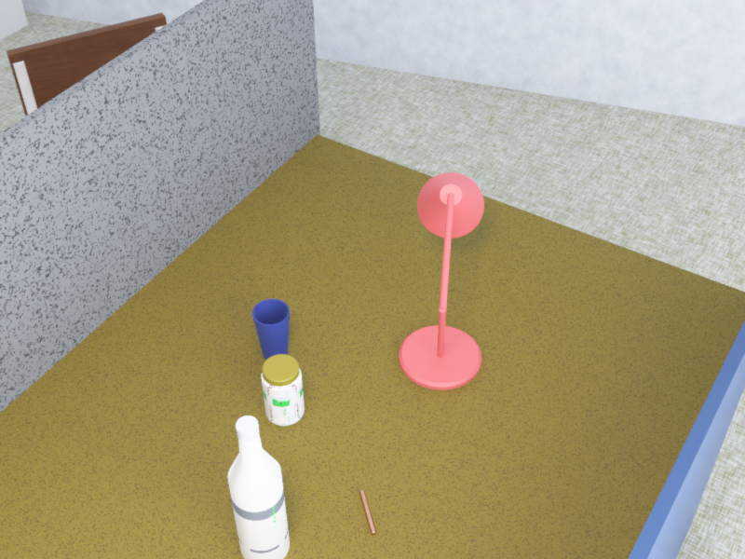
How far is the bottle at (258,497) to the jar at (282,389)? -> Around 0.28 m.
Next: the bottle at (258,497) or pixel (444,359), which is closer to the camera? -> The nearer one is the bottle at (258,497).
I'd like the distance from the camera to pixel (449,349). -> Maybe 1.80 m.
Could you estimate how far the jar at (282,389) is from the camera? -> The camera is 1.63 m from the jar at (282,389).
